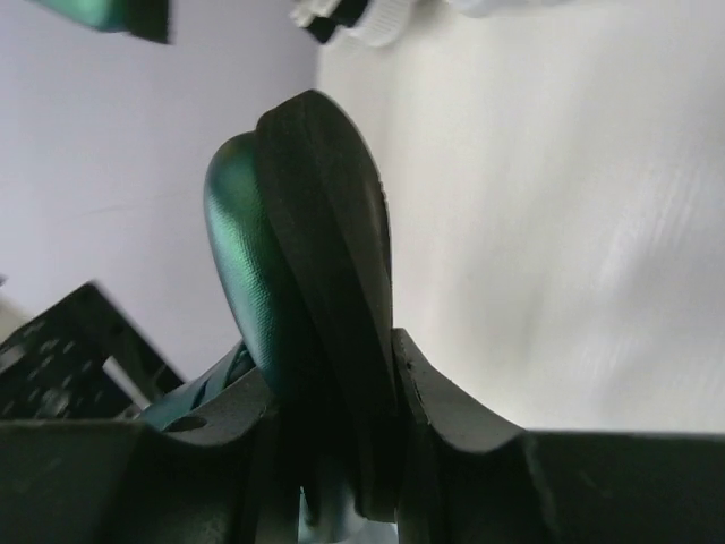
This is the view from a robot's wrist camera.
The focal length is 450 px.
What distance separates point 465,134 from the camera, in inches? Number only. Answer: 15.6
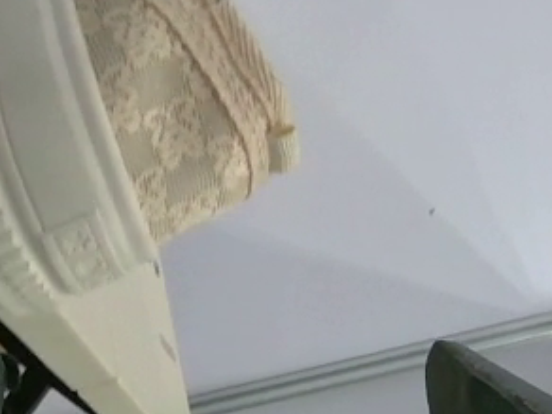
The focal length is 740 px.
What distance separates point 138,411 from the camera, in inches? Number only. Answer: 14.6
